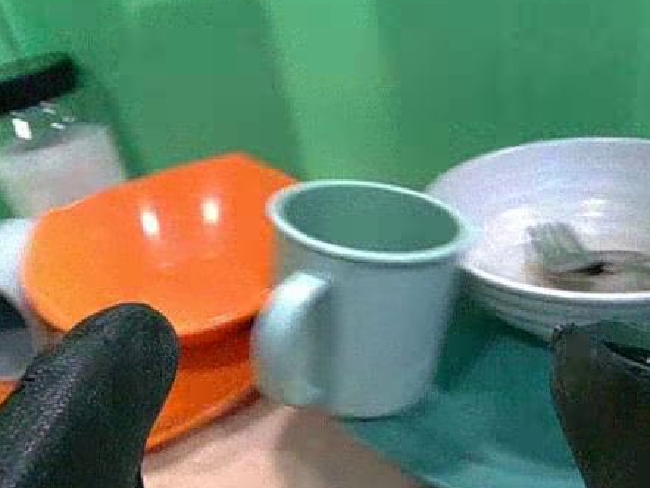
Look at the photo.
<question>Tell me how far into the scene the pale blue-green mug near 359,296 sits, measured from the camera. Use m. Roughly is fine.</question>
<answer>around 0.21 m</answer>
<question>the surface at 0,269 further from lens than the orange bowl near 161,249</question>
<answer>no</answer>
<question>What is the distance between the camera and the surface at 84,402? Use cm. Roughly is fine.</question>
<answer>around 7 cm</answer>
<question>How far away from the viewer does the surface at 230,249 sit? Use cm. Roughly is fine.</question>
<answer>around 40 cm</answer>
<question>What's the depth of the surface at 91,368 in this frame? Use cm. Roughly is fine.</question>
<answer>around 7 cm</answer>
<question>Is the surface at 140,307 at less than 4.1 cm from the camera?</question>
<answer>no</answer>
